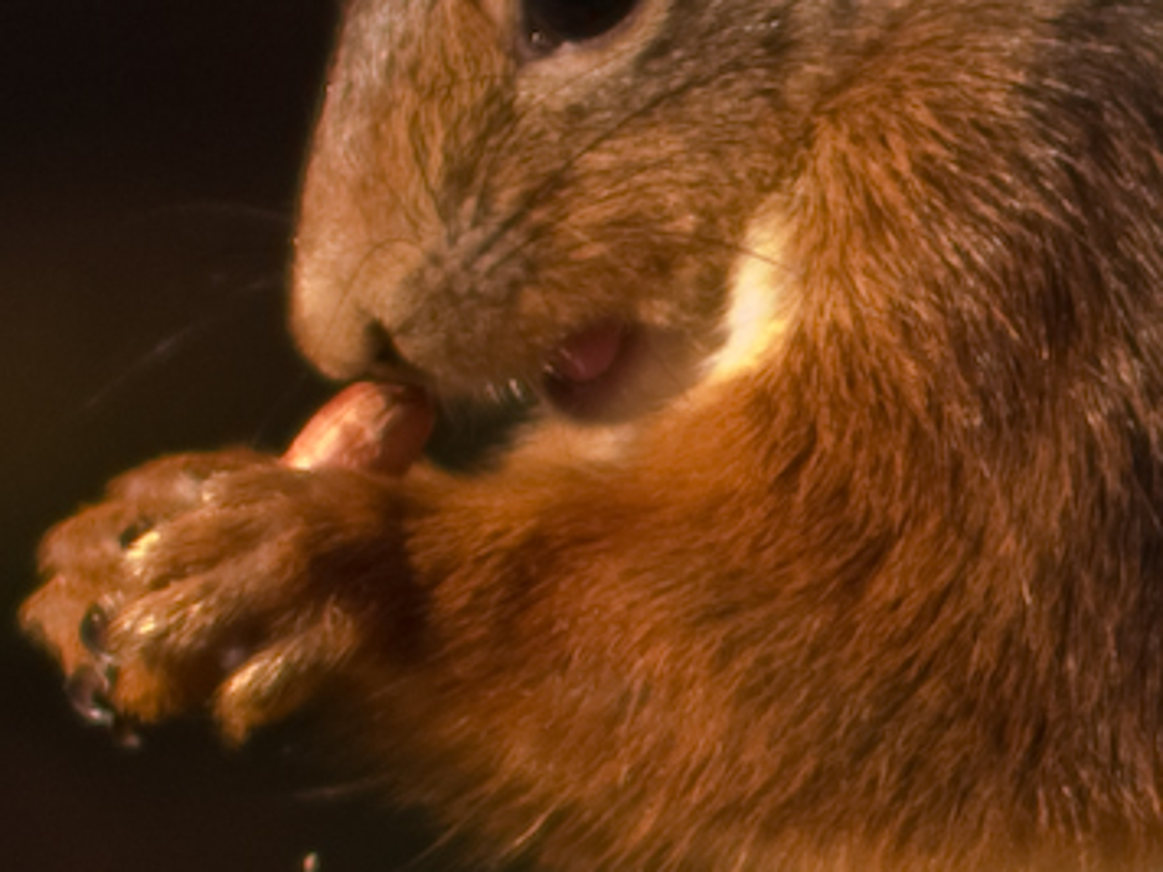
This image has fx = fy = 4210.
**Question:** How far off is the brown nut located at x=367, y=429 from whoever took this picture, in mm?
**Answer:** approx. 303 mm

